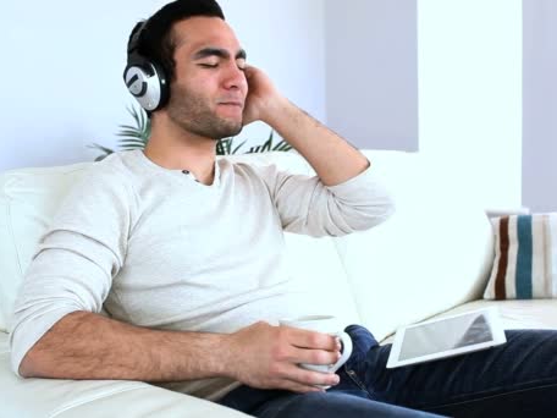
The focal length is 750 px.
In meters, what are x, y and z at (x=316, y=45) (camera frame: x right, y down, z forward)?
(0.20, -0.84, 3.87)

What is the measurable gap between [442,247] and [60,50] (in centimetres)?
143

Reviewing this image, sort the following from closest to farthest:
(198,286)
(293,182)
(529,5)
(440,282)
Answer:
(198,286) → (293,182) → (440,282) → (529,5)

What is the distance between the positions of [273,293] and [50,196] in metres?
0.46

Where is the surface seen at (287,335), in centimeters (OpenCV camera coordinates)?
(1, 18, 104)

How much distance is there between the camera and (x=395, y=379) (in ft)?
4.26

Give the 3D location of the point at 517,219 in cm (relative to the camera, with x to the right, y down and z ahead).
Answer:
(78, 3, 246)

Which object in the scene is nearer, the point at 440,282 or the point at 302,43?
the point at 440,282

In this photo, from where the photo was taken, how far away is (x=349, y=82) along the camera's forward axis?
390 cm

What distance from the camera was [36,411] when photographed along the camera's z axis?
3.16ft

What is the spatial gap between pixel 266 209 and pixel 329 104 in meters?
2.56

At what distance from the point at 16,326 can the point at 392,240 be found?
125 cm

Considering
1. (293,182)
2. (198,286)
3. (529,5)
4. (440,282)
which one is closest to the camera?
(198,286)

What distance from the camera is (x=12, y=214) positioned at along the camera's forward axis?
53.7 inches

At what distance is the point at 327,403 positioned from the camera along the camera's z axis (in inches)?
39.5

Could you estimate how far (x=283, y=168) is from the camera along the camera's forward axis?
6.37 feet

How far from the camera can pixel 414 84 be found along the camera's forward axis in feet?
12.1

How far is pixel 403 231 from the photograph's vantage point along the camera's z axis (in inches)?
85.2

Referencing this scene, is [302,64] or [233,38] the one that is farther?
[302,64]

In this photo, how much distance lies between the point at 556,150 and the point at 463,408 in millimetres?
2409

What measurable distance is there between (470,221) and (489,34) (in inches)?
62.9

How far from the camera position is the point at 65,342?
1050mm
